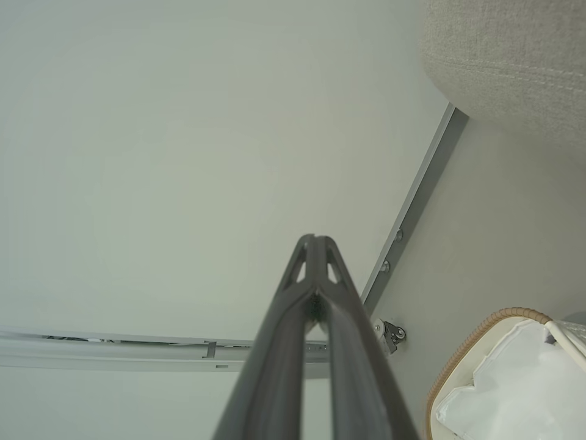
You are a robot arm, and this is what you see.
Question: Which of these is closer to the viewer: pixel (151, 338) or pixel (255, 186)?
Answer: pixel (255, 186)

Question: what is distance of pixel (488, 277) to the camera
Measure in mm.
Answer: 546 mm

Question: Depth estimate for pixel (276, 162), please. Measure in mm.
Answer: 634 mm

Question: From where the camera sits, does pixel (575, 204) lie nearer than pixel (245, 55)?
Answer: yes

